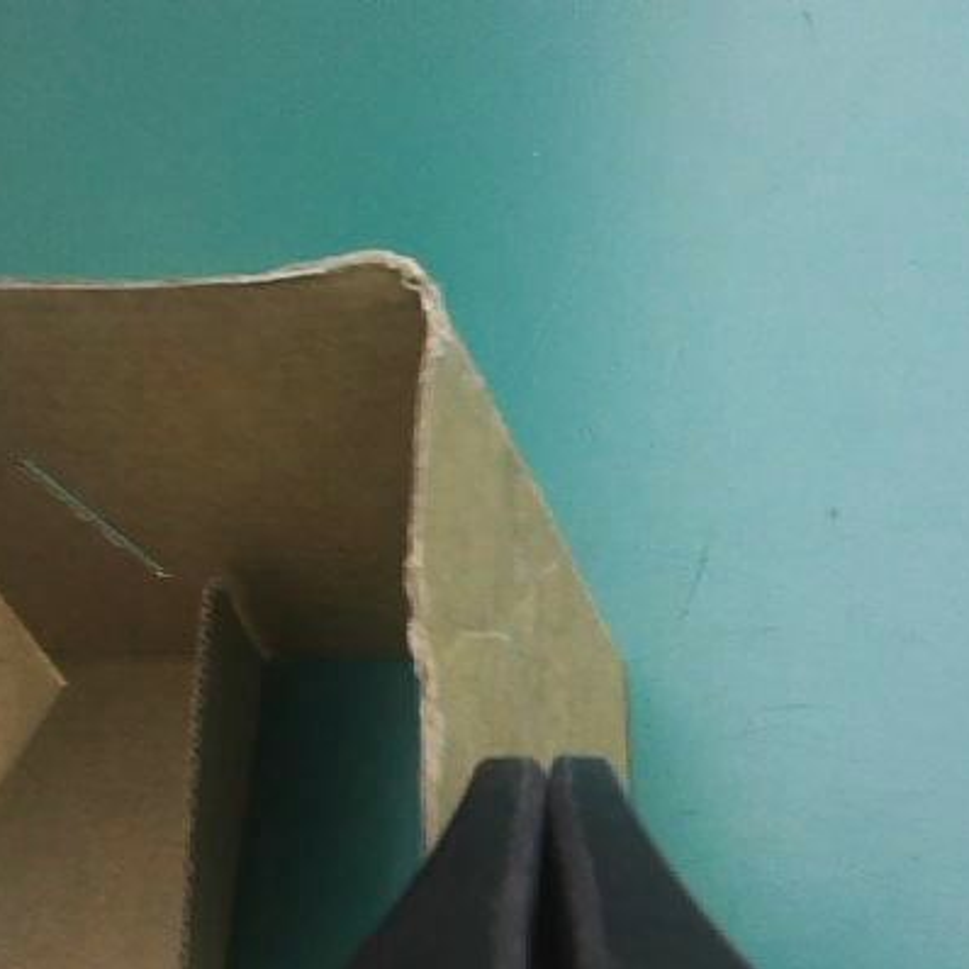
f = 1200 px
Are the gripper fingertips closer than 40 cm to the box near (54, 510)? Return a boolean.

true

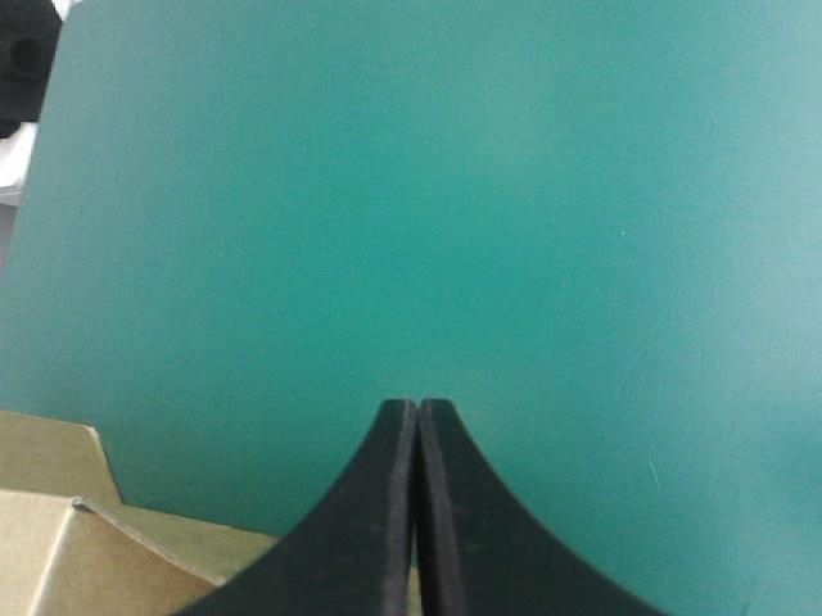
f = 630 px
Are the gripper fingertips closer than 9.7 cm to the smooth matt teal-green cover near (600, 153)? Return a boolean.

false

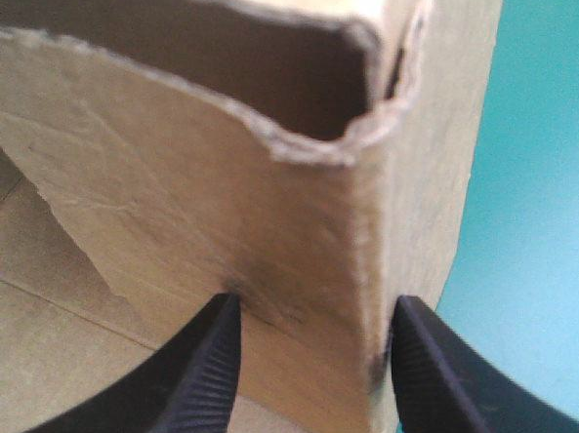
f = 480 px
Are the gripper fingertips closer than 10 cm to the smooth matt teal-green cover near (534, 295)? Return a boolean.

false

